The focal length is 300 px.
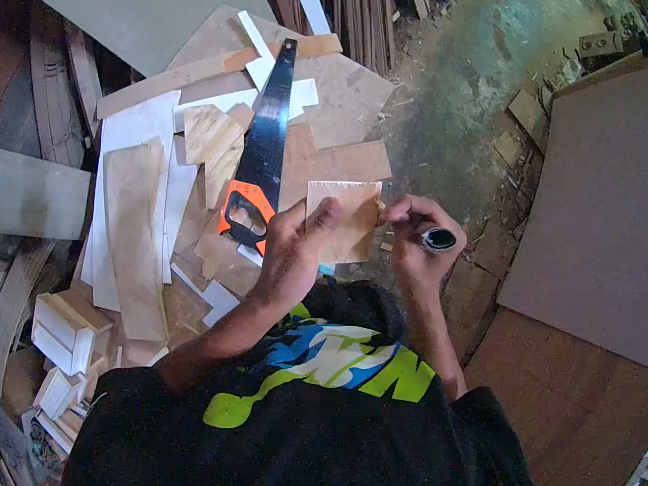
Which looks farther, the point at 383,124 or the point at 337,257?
the point at 383,124

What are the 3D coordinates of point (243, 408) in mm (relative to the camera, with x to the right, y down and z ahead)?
(-63, 137, 216)

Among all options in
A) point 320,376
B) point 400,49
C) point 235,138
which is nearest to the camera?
point 320,376

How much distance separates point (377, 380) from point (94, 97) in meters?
0.888

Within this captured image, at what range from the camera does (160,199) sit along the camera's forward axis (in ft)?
2.003

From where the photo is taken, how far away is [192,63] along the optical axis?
1.952 ft

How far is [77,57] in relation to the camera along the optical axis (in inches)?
18.06

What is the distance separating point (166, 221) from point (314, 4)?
868 mm

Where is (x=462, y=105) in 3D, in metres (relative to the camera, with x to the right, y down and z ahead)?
(0.763, -0.722, 1.382)

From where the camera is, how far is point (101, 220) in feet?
1.951

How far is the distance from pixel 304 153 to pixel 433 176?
0.983 m

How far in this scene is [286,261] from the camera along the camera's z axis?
0.264 meters

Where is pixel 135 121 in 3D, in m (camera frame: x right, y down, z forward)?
(-0.461, -0.296, 0.593)

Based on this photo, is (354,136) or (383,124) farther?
(383,124)

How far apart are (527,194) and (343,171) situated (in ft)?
4.366

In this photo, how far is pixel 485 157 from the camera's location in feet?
4.590

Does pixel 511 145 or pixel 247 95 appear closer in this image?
pixel 247 95

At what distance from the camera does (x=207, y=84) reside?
60.7 cm

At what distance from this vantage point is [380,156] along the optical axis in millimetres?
640

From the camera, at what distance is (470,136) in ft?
4.577

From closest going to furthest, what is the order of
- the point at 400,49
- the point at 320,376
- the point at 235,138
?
the point at 320,376 < the point at 235,138 < the point at 400,49

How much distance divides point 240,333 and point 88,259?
0.597 meters

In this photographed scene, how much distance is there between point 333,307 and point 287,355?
13.3cm
